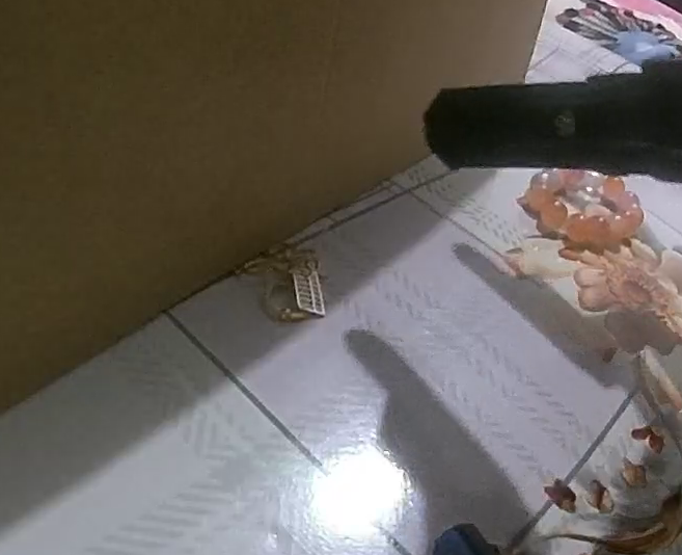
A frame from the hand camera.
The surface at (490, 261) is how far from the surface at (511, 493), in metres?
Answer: ~0.082 m
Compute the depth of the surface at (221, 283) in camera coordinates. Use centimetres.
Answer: That's 16.5 cm.
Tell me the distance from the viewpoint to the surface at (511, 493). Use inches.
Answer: It's roughly 5.3 in from the lens.
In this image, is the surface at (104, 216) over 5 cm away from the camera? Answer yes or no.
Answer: Yes
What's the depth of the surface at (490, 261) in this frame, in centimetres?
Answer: 19.7 cm from the camera.
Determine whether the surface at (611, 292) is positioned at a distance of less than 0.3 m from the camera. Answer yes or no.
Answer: Yes
